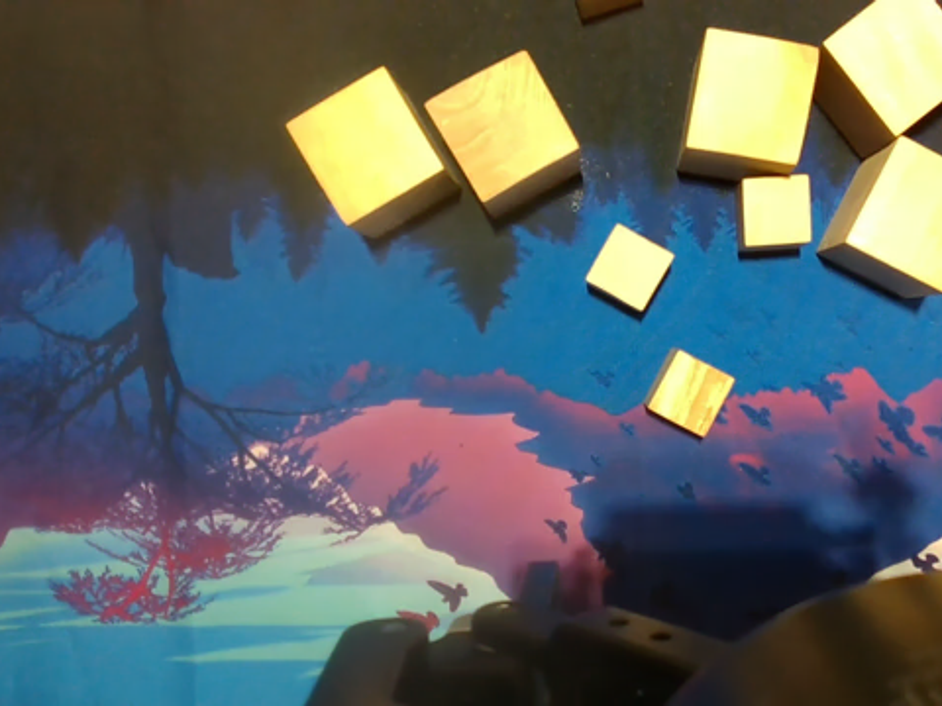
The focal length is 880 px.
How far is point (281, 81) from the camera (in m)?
0.423
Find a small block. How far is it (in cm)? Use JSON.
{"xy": [689, 391], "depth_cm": 39.7}
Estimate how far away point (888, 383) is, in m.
0.424
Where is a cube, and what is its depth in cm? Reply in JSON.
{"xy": [750, 99], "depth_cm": 37.4}
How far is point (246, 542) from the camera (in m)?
0.427
